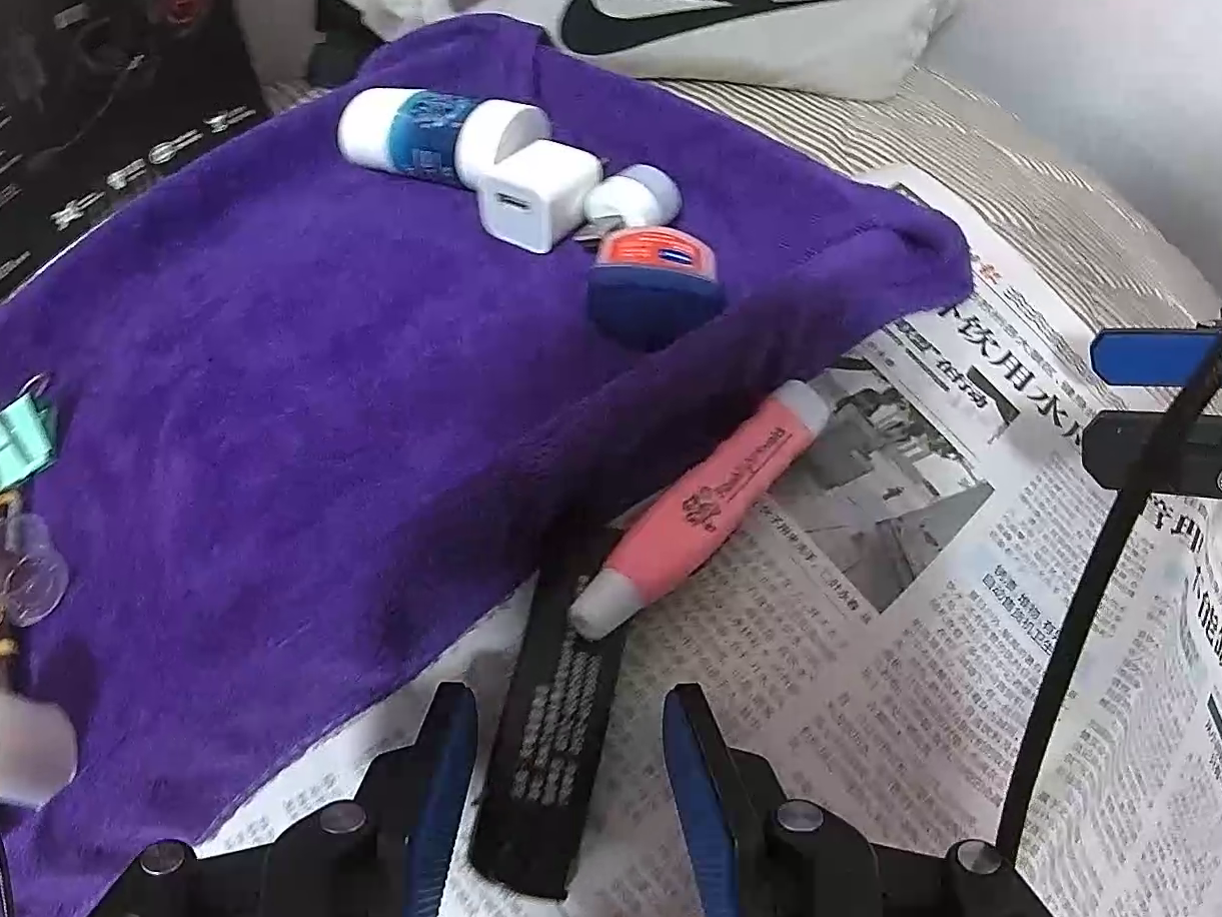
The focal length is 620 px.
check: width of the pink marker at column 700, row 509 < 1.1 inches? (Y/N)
Y
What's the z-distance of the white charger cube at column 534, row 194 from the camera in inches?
6.3 inches
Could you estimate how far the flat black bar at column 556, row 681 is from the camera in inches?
4.7 inches
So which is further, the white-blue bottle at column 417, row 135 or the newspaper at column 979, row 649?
the white-blue bottle
